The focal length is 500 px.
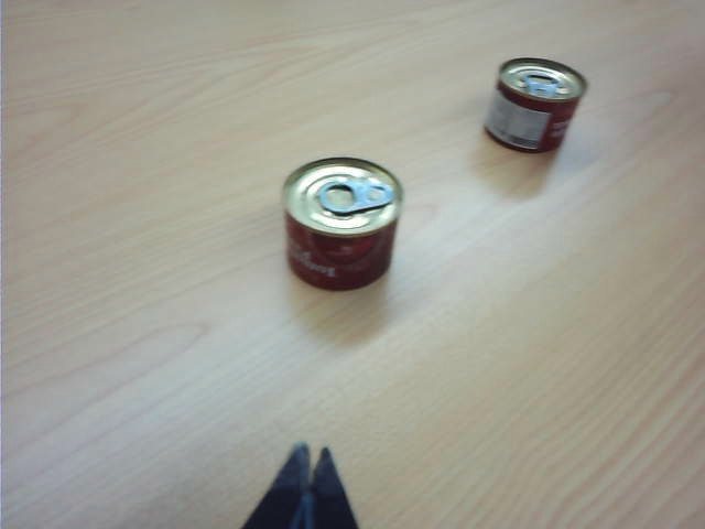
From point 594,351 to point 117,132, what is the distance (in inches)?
11.65

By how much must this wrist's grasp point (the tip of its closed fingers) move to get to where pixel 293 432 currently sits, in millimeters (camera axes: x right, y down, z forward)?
(-16, 24, 90)

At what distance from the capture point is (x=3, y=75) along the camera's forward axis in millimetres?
357

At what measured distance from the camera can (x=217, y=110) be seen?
1.111ft

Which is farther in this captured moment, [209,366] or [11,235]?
[11,235]

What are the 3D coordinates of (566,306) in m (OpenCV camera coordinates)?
(0.096, 0.019, 0.234)

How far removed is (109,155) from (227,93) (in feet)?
0.32

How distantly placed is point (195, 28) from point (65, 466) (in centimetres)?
37.5

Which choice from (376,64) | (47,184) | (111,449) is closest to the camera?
(111,449)

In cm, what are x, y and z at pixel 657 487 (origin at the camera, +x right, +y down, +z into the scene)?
(10.5, 7.9, 17.8)

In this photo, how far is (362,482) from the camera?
174mm

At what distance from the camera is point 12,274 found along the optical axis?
0.23 m

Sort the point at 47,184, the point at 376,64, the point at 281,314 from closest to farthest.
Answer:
the point at 281,314
the point at 47,184
the point at 376,64

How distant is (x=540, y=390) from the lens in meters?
0.20

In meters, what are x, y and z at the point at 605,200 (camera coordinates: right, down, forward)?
(0.141, -0.038, 0.292)

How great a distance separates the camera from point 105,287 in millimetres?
228

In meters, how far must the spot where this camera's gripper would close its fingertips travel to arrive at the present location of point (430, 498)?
0.09

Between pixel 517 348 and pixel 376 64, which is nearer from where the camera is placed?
pixel 517 348

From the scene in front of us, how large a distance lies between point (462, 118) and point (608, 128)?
0.334ft

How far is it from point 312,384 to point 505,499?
8.1cm

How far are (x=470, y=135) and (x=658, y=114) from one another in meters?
0.15

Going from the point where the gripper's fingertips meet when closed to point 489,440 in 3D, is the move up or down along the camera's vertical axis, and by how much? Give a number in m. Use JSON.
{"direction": "down", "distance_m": 0.027}

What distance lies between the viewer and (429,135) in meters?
0.33

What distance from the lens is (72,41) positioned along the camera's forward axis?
400 millimetres

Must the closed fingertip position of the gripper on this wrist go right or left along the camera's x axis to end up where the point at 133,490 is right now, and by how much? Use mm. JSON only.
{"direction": "left", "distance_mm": 67}

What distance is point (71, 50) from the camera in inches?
15.31

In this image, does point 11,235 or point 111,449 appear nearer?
point 111,449
